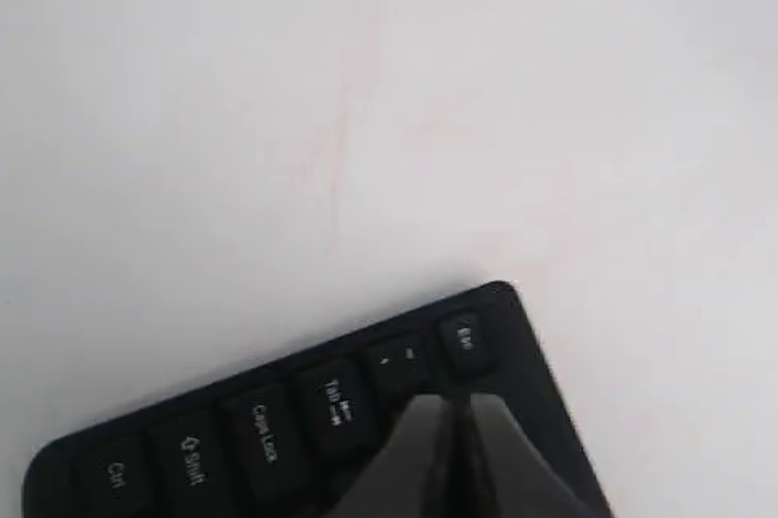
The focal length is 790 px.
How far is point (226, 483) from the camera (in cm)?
20.1
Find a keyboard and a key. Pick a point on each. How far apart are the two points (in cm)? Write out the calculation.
Keyboard: at (157, 505), depth ≈ 19.9 cm
Key: at (268, 441), depth ≈ 20.4 cm
Gap across the image ≈ 3.0 cm
Depth gap = 20.4 - 19.9 = 0.5 cm
Distance = √(gap across the image² + depth gap²) = √(3.0² + 0.5²) = 3.0 cm
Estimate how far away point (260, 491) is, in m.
0.200
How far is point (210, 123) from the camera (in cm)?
26.2
